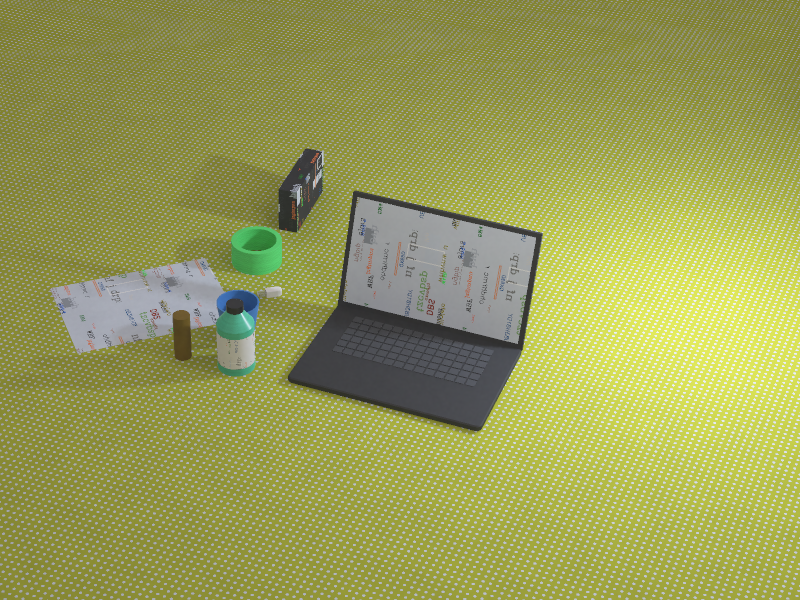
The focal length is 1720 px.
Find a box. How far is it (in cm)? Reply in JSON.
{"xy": [300, 190], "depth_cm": 331.8}
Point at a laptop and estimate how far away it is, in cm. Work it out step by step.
Pixel: (425, 312)
Edges: (393, 409), (445, 211)
Size in the image = sqrt((445 - 393)**2 + (409 - 211)**2) = 205 px
True size ~ 37.3 cm
Distance from the camera = focal length * true size / size in the image = 1720 * 37.3 / 205 = 313.0 cm
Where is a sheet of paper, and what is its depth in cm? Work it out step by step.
Pixel: (137, 304)
Edges: (64, 320), (222, 289)
Size in the image = sqrt((222 - 64)**2 + (320 - 289)**2) = 161 px
True size ~ 29.4 cm
Distance from the camera = focal length * true size / size in the image = 1720 * 29.4 / 161 = 314.1 cm
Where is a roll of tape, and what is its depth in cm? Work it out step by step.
Pixel: (256, 258)
Edges: (231, 250), (281, 250)
Size in the image = 281 - 231 = 50 px
True size ~ 9.3 cm
Distance from the camera = focal length * true size / size in the image = 1720 * 9.3 / 50 = 319.9 cm
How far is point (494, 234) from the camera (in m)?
3.009
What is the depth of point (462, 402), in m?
2.920
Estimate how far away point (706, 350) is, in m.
3.083
